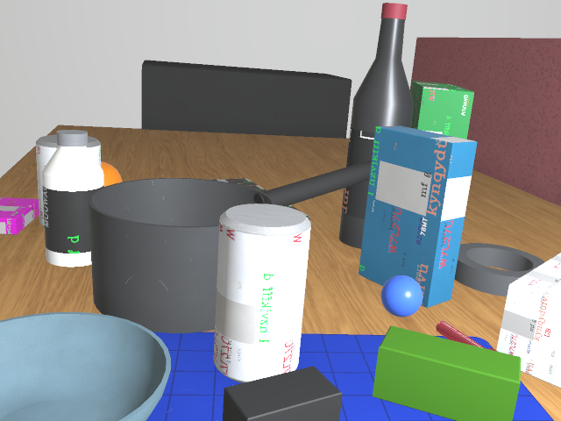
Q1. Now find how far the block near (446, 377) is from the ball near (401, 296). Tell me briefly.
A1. Close to 14 centimeters.

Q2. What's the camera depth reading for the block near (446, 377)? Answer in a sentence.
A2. The depth is 38 centimeters.

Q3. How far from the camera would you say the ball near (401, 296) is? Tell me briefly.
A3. 52 centimeters or so.

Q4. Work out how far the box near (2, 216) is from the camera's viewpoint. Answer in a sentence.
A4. It's roughly 69 centimeters from the lens.

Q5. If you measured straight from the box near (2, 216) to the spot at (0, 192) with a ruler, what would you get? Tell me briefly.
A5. Somewhere around 19 centimeters.

